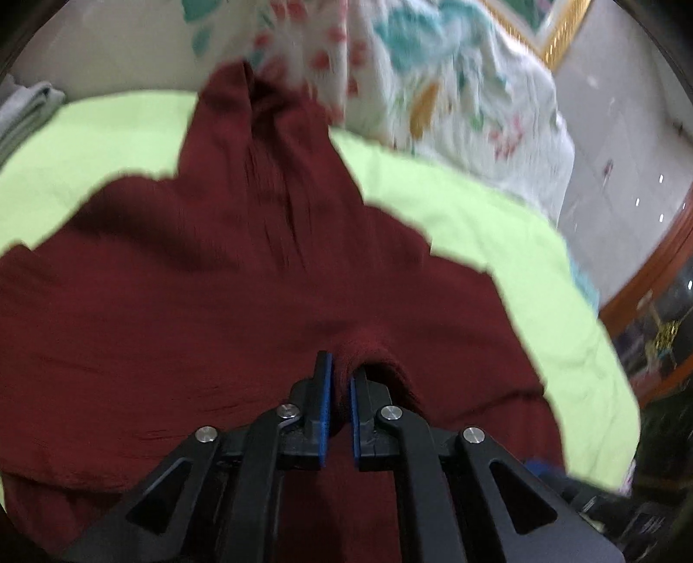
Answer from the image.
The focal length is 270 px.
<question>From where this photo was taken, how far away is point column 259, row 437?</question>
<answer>approximately 2.5 inches</answer>
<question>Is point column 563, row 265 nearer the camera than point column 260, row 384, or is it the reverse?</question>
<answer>point column 260, row 384</answer>
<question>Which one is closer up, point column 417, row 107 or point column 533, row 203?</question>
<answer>point column 417, row 107</answer>
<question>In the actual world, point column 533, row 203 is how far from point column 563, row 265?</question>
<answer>approximately 8.0 inches</answer>
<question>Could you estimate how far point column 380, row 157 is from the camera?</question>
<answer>approximately 15.0 inches</answer>
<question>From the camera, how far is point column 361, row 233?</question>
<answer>approximately 10.4 inches</answer>
